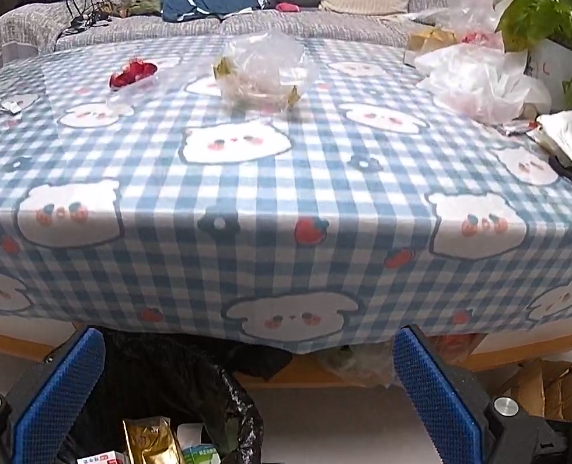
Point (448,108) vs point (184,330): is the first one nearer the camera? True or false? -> False
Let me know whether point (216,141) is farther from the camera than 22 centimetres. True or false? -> True
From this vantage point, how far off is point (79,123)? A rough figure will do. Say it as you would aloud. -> Thirty-five centimetres
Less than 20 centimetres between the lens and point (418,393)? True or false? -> True
